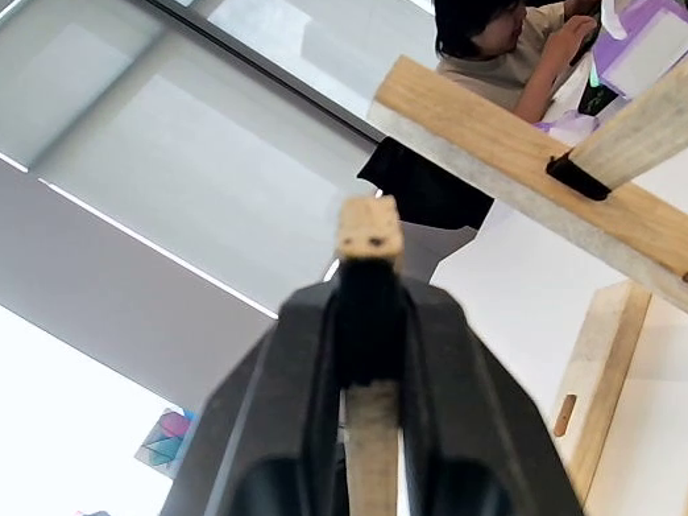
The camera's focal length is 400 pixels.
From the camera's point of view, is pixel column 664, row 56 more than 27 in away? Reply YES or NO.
NO.

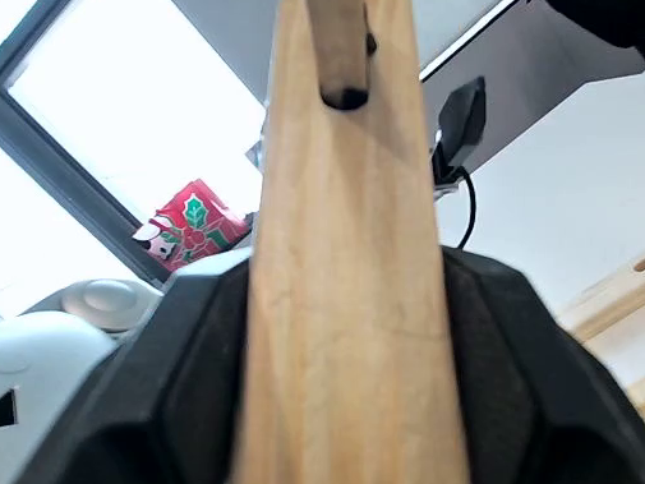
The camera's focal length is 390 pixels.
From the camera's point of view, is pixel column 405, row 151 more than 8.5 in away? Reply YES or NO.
NO.

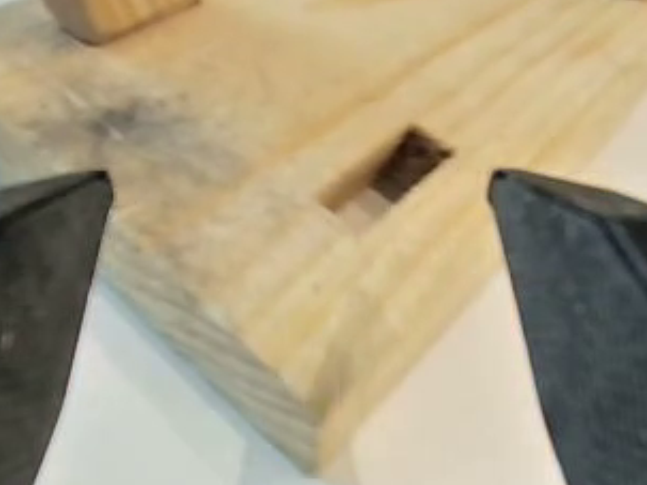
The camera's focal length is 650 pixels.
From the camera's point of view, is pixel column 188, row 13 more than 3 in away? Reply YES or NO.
YES.

